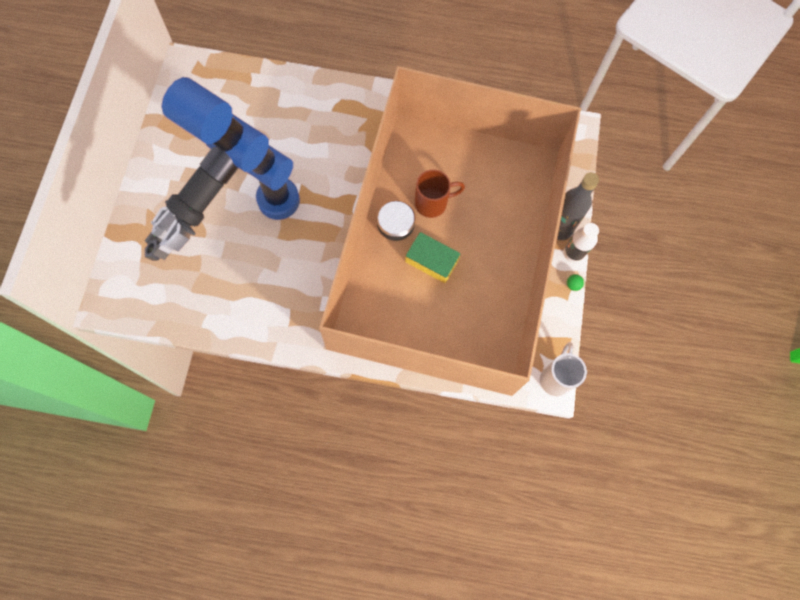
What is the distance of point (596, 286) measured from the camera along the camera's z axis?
2315 mm

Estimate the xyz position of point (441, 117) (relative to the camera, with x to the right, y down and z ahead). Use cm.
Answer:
(9.7, -42.5, 154.6)

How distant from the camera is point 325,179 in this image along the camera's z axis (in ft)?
4.984

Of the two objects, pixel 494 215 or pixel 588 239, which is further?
pixel 494 215

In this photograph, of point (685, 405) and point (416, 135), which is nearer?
point (416, 135)

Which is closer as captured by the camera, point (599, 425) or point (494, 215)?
point (494, 215)

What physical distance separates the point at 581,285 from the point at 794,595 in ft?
4.516

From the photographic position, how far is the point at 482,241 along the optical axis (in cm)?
147.9

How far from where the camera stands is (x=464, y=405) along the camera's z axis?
2.174 metres

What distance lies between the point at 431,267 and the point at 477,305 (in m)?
0.130

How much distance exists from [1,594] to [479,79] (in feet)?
7.725

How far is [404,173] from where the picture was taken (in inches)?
60.08

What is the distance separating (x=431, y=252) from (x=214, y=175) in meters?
0.502

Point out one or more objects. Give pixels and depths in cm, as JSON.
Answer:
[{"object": "sponge", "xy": [432, 257], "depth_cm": 142.4}, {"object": "mug", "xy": [564, 372], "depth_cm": 139.2}]

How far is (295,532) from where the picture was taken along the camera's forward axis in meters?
2.039

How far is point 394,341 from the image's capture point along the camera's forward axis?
1403mm

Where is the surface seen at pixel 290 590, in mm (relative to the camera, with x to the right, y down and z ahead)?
(-328, 871, 1988)

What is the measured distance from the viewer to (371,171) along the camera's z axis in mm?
1382
